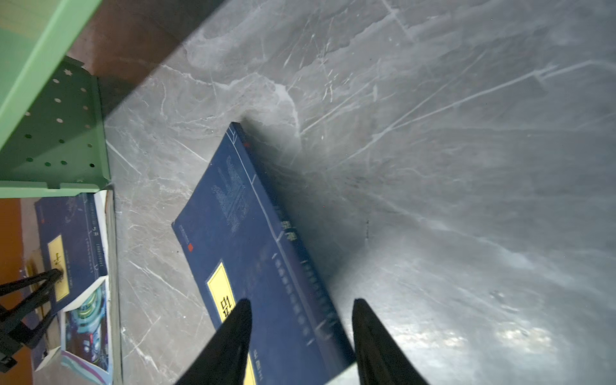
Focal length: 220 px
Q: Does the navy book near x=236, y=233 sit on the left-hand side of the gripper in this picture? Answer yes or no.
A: yes
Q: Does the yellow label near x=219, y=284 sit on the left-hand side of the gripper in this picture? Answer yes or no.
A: yes
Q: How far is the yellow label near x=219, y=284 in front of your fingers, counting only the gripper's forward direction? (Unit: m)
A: 0.066m
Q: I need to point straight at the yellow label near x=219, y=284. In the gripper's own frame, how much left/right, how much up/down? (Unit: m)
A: left 0.066m, down 0.062m
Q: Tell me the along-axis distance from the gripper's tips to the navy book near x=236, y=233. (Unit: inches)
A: 3.0in
